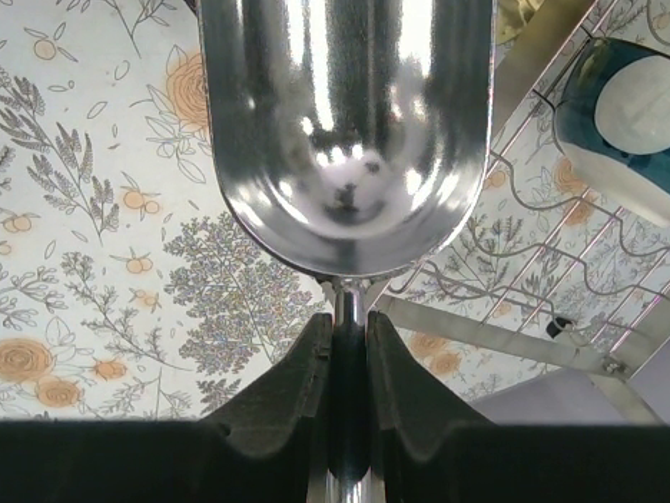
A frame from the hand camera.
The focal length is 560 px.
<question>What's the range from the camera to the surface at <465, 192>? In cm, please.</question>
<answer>12.3 cm</answer>
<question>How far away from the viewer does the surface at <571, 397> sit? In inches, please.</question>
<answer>23.1 in</answer>
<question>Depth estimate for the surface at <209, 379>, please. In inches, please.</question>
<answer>16.9 in</answer>
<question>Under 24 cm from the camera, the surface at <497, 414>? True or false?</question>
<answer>False</answer>
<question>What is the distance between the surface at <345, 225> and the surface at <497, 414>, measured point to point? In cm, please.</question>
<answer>52.1 cm</answer>
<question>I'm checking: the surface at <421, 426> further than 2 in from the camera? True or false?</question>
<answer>True</answer>
